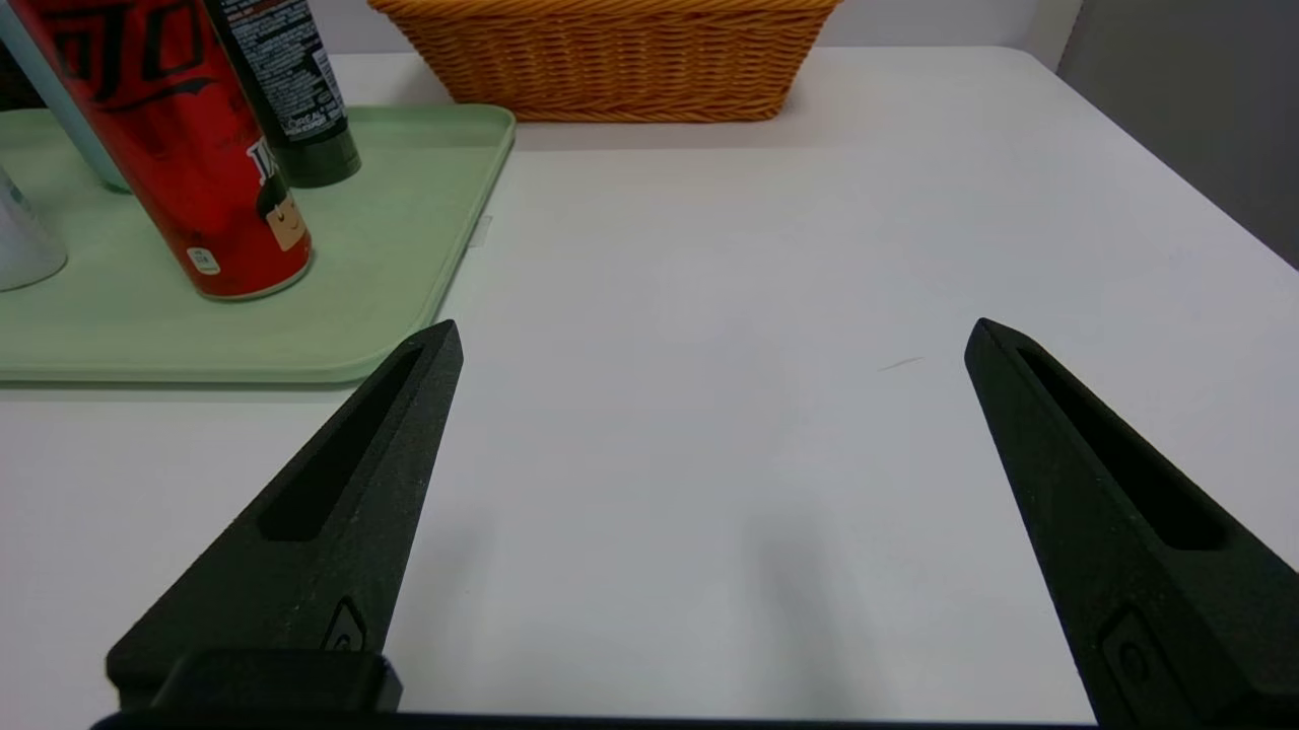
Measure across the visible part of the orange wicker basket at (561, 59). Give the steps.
True size ~ 23.9 cm
Opposite edges: (425, 60), (802, 60)
Size in the image = 802 - 425 = 377 px
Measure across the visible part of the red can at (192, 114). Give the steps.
True size ~ 5.5 cm
Opposite edges: (117, 163), (238, 85)
Size in the image = sqrt((238 - 117)**2 + (163 - 85)**2) = 144 px
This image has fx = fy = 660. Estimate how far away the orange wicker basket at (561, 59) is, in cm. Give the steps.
Depth = focal length * true size / size in the image = 660 * 23.9 / 377 = 41.8 cm
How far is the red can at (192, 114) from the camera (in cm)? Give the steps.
Depth = focal length * true size / size in the image = 660 * 5.5 / 144 = 25.2 cm
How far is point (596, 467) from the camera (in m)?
0.229
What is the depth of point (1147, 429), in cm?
23.7
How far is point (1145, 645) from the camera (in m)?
0.070
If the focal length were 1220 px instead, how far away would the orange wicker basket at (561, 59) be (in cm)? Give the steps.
Depth = focal length * true size / size in the image = 1220 * 23.9 / 377 = 77.3 cm
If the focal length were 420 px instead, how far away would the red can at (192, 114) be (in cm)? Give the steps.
Depth = focal length * true size / size in the image = 420 * 5.5 / 144 = 16.0 cm
